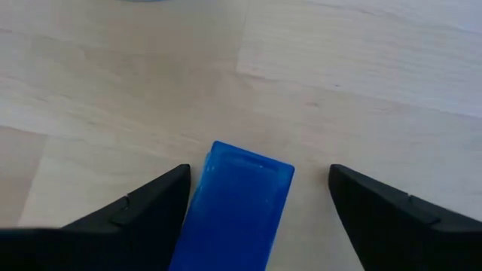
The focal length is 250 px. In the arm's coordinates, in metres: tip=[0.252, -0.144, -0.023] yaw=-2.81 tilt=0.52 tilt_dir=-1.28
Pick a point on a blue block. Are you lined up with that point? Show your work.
Blue block: pixel (235, 207)
Spot straight below the gripper: (263, 175)
Error right in the picture: about -0.012 m
Error up in the picture: about -0.011 m
Picture right, in the arm's axes = (cos(yaw), sin(yaw)) = (cos(-2.81), sin(-2.81)) = (-0.946, -0.326)
Picture up, in the arm's axes = (-sin(yaw), cos(yaw)) = (0.326, -0.946)
Move = error right * picture right + error up * picture up = -0.012 * (-0.946, -0.326) + (-0.011) * (0.326, -0.946) = (0.008, 0.014) m
Goal = tip + move = (0.252, -0.144) + (0.008, 0.014) = (0.260, -0.130) m
Distance to move = sqrt(0.008^2 + 0.014^2) = 0.016 m
Lined up (within 0.02 m)? 0.016 < 0.02, so yes
